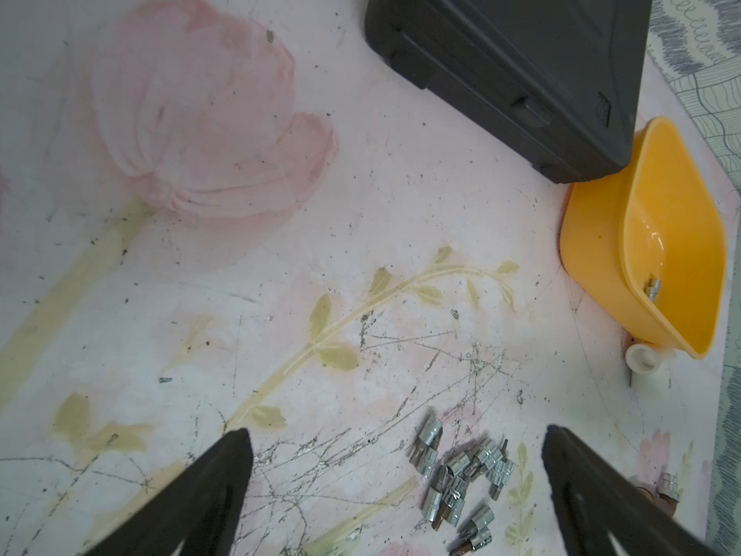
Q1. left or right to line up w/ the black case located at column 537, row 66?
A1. right

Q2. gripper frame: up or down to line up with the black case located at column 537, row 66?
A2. up

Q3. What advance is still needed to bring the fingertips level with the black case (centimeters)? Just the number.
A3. 16.3

